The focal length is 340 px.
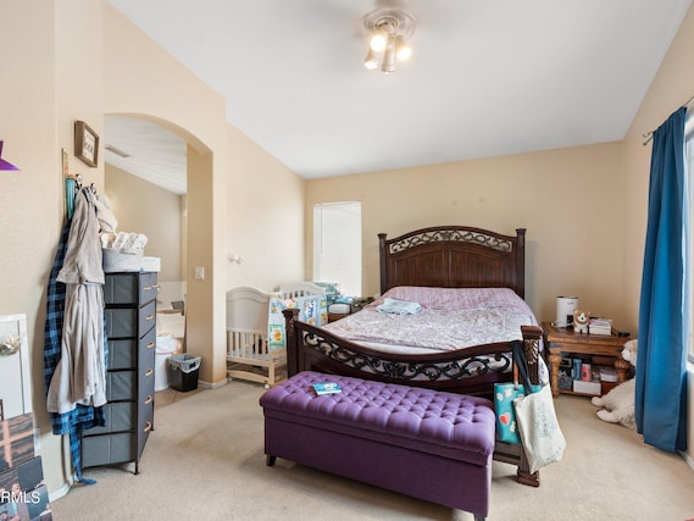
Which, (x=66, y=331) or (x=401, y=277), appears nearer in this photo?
(x=66, y=331)

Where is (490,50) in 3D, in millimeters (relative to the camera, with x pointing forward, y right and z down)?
(2503, 1060, -1547)

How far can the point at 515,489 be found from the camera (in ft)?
6.11

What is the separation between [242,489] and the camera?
1856 mm

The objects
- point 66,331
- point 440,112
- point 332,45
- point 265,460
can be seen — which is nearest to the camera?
point 66,331

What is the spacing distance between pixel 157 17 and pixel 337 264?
343cm

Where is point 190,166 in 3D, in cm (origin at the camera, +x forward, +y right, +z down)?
(343, -160, -96)

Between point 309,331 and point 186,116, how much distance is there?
2145 millimetres

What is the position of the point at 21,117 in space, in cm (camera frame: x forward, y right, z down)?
(164, -161, -70)

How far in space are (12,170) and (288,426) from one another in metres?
1.94

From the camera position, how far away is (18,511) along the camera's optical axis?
1.33 metres

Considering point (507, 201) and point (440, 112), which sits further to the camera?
point (507, 201)

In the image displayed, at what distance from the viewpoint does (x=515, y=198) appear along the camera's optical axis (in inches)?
161

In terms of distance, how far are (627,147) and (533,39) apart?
6.40ft

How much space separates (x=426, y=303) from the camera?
3791 mm

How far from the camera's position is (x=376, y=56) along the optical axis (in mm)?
2474

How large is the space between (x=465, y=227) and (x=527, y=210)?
28.7 inches

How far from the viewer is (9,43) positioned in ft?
5.21

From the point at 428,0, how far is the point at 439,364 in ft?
7.42

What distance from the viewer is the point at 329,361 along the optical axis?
2.46m

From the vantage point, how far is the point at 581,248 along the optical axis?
12.5 ft

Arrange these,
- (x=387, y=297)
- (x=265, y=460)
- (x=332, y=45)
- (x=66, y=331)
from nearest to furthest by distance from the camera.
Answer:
(x=66, y=331)
(x=265, y=460)
(x=332, y=45)
(x=387, y=297)
